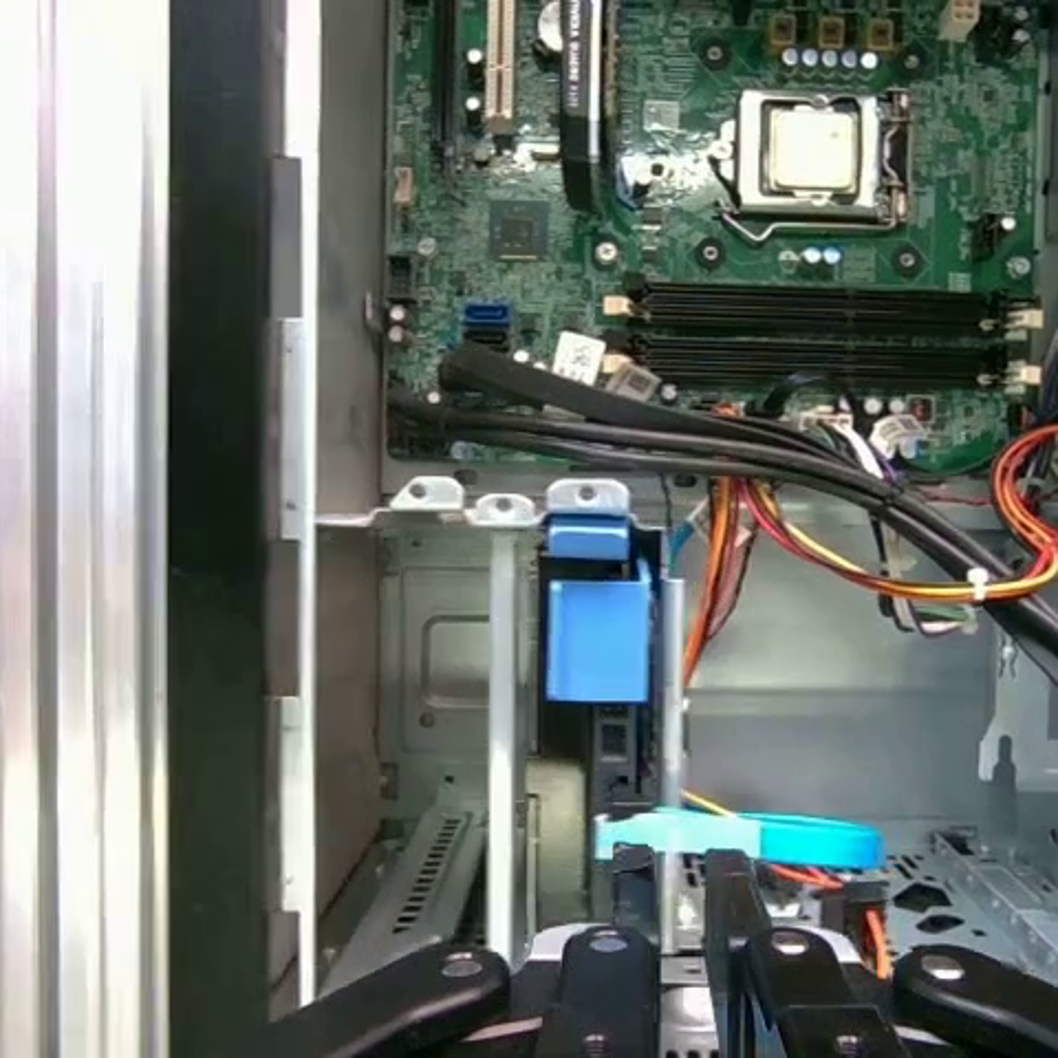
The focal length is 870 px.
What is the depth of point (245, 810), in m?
0.170
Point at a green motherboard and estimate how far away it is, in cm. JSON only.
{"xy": [481, 221], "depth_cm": 32.4}
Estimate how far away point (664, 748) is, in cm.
20.1
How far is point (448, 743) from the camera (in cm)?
34.2
